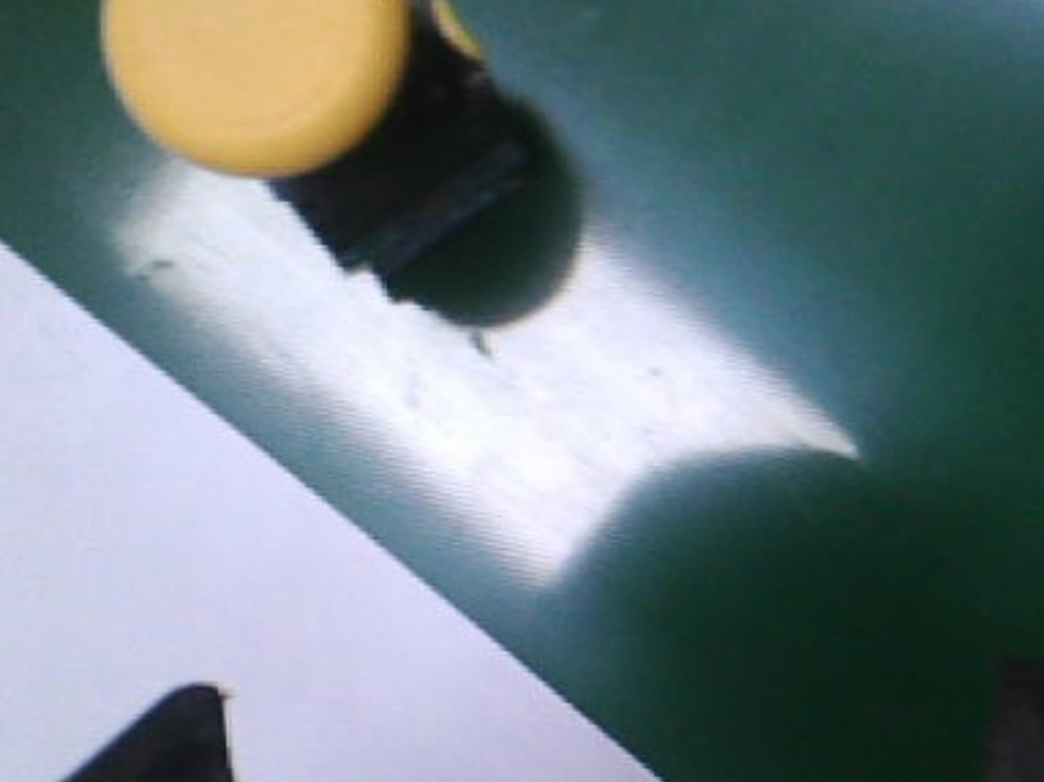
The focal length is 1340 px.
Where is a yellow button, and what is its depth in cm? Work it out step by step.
Position in the image: (257, 17)
Edges: (102, 24), (407, 24)
Apparent span = 407 - 102 = 305 px
Real span ≈ 2.9 cm
Distance = focal length * real span / apparent span = 1340 * 2.9 / 305 = 12.7 cm
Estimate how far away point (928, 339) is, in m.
0.222
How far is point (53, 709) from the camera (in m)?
0.308
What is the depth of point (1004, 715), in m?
0.110
